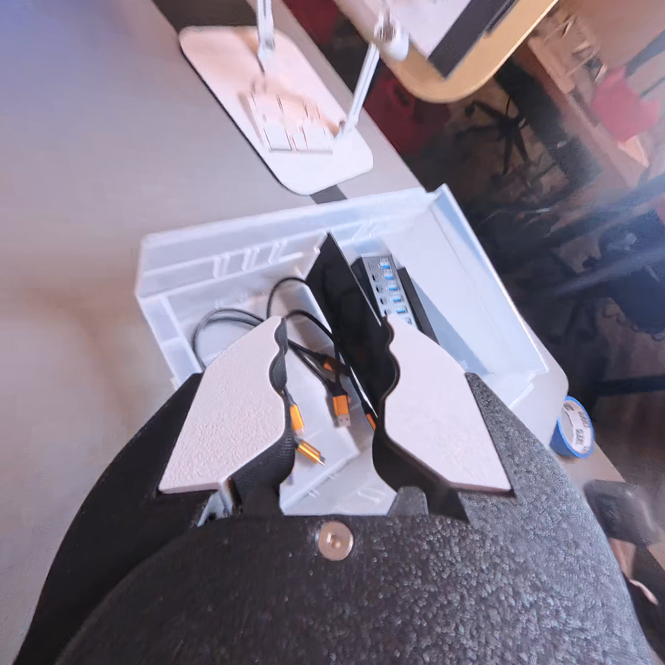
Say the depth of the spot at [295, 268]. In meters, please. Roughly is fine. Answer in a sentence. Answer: The spot at [295, 268] is at a depth of 0.28 meters.
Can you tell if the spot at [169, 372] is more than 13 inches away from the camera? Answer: No
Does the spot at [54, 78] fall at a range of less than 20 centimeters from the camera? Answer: No
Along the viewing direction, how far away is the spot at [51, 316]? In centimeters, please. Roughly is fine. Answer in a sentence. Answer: The spot at [51, 316] sits 22 centimeters from the camera.
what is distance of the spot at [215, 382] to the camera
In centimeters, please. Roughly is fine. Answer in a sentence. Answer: The spot at [215, 382] is at a depth of 9 centimeters.
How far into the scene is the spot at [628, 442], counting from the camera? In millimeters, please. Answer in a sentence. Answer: In camera coordinates, the spot at [628, 442] has a depth of 1848 millimeters.
